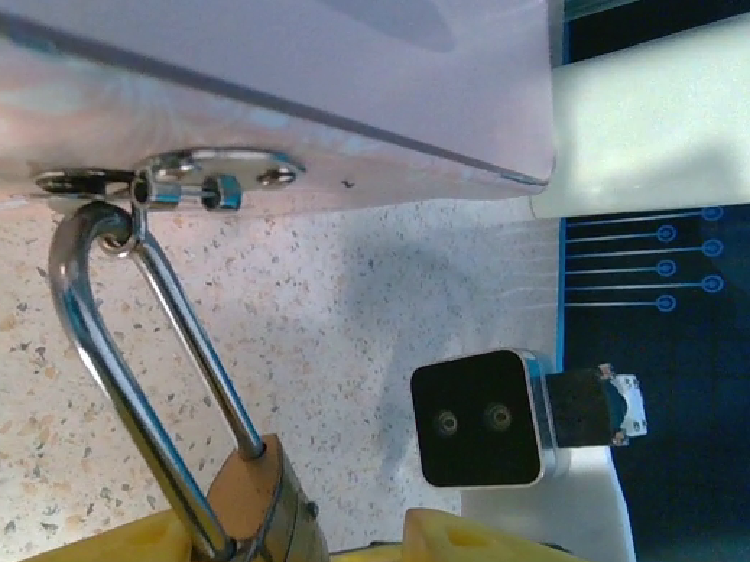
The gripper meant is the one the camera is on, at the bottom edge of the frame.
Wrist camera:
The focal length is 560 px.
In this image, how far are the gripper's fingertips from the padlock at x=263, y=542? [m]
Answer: 0.018
